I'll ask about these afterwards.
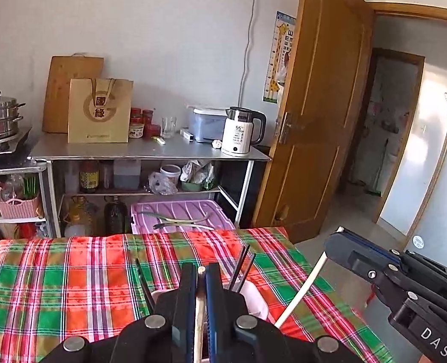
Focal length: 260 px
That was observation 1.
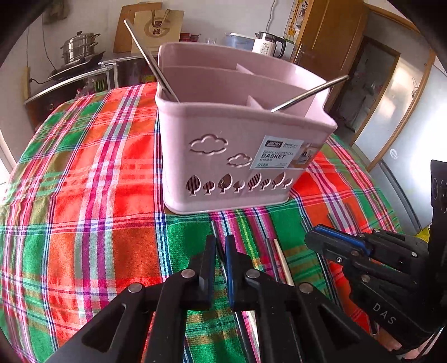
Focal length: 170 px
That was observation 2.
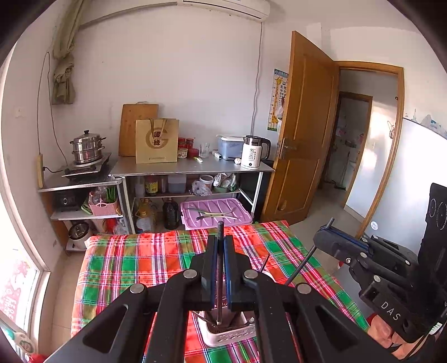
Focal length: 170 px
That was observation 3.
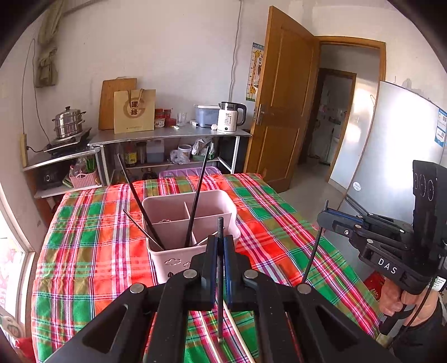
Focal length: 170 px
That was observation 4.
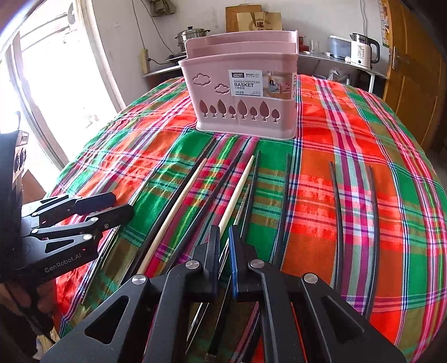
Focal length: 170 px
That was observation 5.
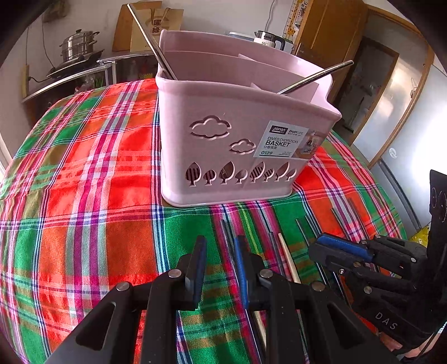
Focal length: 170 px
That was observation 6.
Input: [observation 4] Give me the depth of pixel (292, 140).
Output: 5.3 feet
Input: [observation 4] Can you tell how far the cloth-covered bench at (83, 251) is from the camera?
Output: 0.9 feet
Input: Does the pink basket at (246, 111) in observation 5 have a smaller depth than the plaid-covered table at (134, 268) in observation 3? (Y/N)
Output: Y
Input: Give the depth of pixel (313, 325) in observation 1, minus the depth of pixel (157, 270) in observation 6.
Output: 1.1 feet
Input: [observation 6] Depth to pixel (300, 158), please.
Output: 0.5 feet
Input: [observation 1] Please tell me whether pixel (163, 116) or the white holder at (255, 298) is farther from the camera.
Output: pixel (163, 116)
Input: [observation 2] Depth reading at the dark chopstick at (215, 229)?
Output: 0.5 feet
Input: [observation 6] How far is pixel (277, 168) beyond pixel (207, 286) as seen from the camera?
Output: 0.1 feet
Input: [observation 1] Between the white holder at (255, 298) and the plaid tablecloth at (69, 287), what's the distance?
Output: 1.1 feet
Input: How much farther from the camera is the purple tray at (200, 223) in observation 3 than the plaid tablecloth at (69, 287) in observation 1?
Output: 2.8 feet
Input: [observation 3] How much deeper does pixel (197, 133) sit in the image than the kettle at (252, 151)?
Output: 0.8 feet
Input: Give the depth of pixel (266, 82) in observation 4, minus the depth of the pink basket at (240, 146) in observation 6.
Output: 3.2 feet
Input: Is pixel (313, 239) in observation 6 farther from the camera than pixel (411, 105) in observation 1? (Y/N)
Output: N
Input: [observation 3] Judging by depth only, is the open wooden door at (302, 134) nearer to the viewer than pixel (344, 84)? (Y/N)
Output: Y
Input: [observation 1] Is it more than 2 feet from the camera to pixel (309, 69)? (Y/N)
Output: Y
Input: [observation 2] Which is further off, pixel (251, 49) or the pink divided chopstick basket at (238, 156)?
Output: pixel (251, 49)
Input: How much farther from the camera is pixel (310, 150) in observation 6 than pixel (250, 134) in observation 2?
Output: 0.1 feet
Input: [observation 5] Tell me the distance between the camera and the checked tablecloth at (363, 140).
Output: 0.6 feet
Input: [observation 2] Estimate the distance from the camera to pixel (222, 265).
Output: 0.5 feet
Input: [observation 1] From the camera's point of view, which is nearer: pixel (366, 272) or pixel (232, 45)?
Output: pixel (366, 272)
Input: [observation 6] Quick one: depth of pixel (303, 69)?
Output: 0.4 feet
